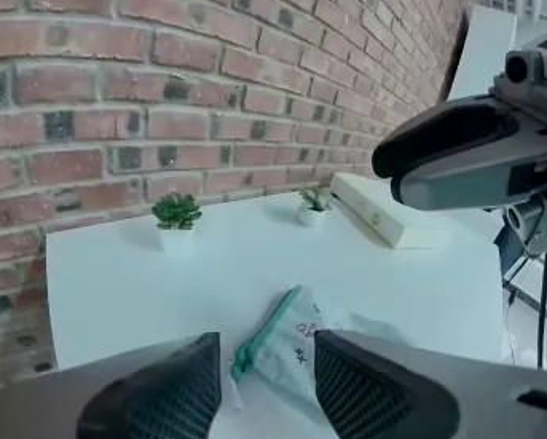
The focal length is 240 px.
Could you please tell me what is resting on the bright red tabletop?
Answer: The tabletop is actually white rather than red, and it has two small potted plants among the things on it.
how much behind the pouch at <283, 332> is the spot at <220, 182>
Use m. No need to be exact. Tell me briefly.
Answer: Close to 0.25 m.
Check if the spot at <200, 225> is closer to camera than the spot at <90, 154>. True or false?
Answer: False.
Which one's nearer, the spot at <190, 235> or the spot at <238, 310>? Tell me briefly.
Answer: Looks like the spot at <238, 310>.
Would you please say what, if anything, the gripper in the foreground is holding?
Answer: The gripper does not appear to be holding anything.
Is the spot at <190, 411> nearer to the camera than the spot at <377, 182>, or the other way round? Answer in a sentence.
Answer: The spot at <190, 411> is in front.
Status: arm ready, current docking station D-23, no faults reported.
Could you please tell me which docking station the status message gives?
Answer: Docking station D-23.
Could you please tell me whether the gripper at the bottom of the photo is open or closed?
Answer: It is open.
